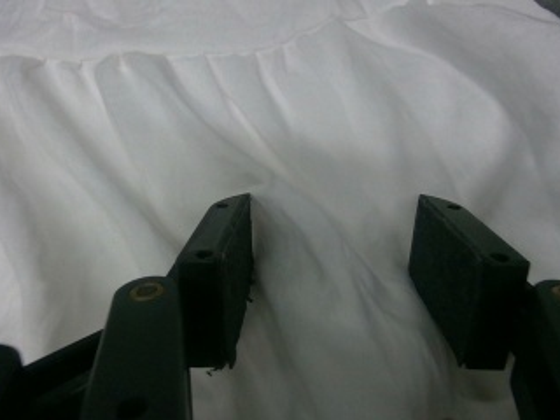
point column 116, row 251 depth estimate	0.124 meters
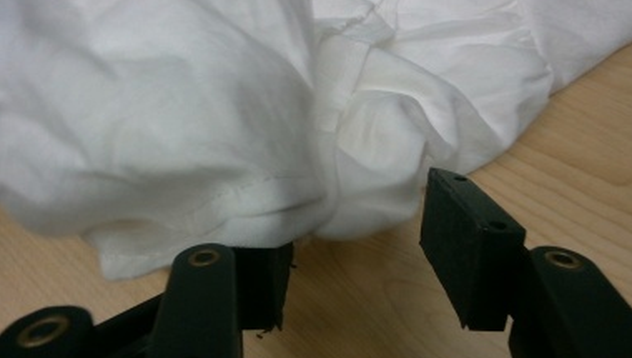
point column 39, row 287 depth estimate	0.158 meters
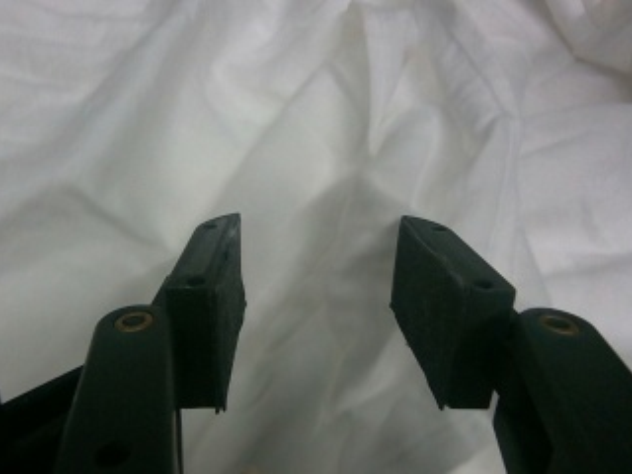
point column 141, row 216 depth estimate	0.142 meters
